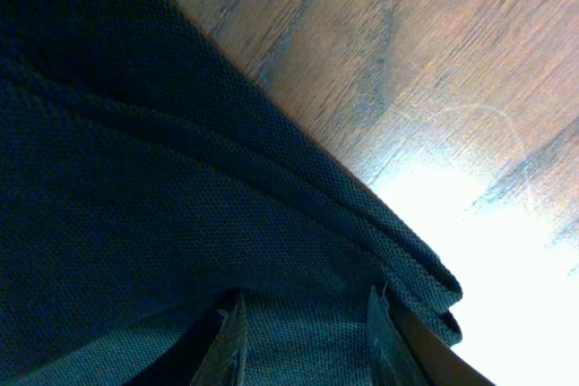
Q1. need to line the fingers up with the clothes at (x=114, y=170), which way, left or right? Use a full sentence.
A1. With respect to the fingers, the clothes at (x=114, y=170) is located on the left.

